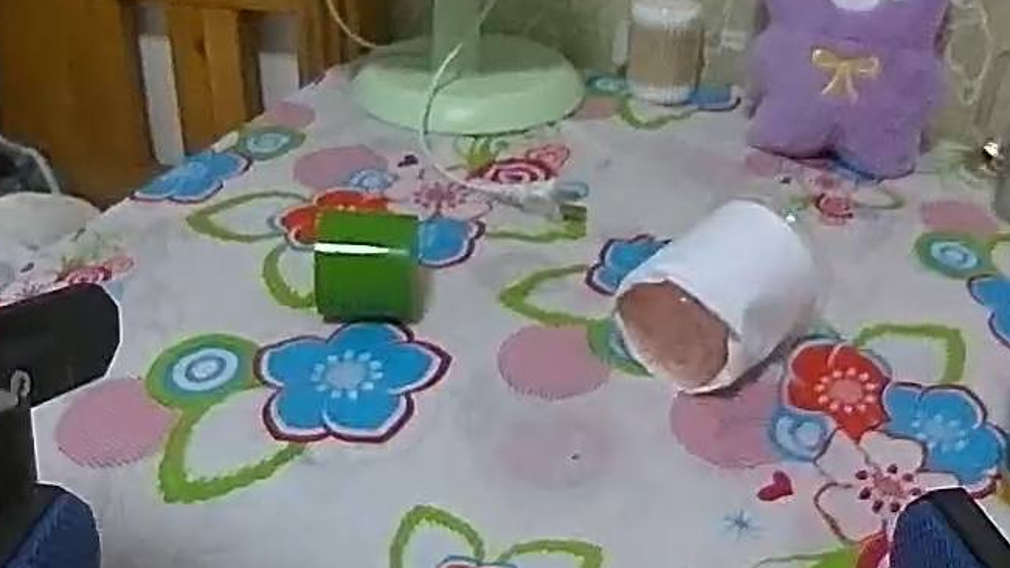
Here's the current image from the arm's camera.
**Which half, bottom or top, does the white paper-wrapped roll occupy after the frame is given a three-quarter turn clockwise? Return JSON.**
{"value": "top"}

**A person stands in front of the camera, facing it. Which of their hands, right or left, is nearer to the white paper-wrapped roll? Return JSON.**
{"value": "left"}

